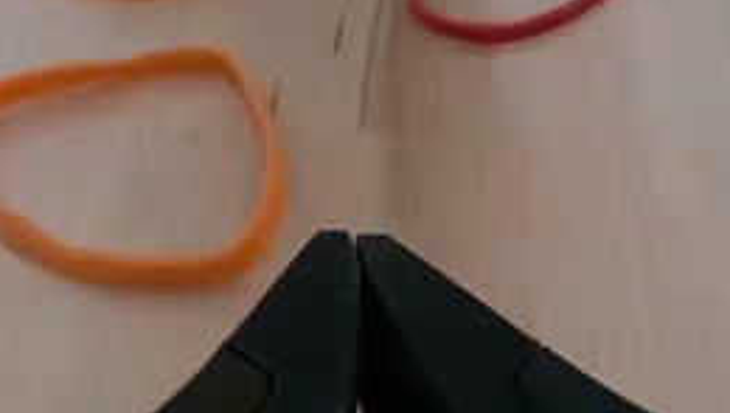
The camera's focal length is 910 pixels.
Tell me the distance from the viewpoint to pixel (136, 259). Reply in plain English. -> The distance between the lens and pixel (136, 259) is 5.6 inches.
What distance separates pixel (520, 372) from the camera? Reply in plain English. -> The camera is separated from pixel (520, 372) by 2.9 inches.
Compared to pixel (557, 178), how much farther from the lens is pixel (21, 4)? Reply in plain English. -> The range offset of pixel (21, 4) beyond pixel (557, 178) is 1.5 inches.
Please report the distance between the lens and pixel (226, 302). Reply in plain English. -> As far as I can tell, pixel (226, 302) is 5.5 inches from the camera.
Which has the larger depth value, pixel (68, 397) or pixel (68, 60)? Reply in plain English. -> Of pixel (68, 397) and pixel (68, 60), the one with the larger depth is pixel (68, 60).
